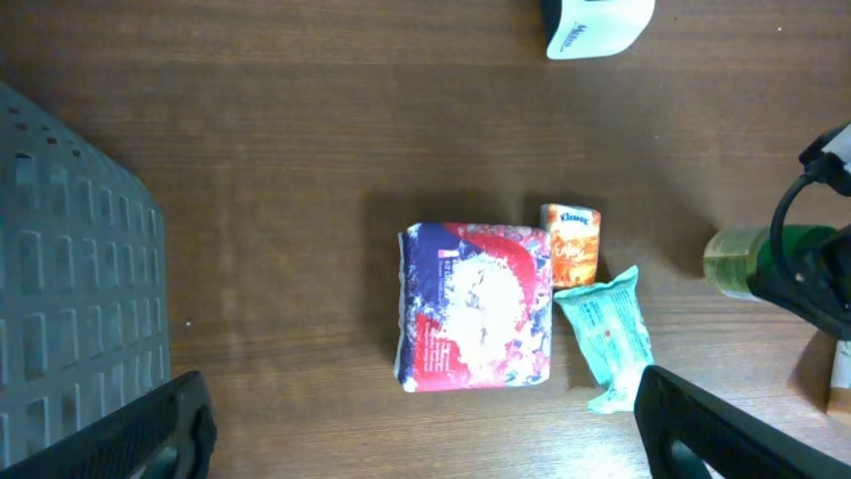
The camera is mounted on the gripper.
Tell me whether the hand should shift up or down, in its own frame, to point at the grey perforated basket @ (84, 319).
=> down
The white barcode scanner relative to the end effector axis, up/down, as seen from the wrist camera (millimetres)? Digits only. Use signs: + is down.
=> -75
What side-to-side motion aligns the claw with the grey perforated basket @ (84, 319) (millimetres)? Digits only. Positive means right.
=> -189
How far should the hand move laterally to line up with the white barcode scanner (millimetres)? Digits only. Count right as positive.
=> 152
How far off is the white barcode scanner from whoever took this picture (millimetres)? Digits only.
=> 390
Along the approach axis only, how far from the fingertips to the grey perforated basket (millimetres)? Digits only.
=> 121
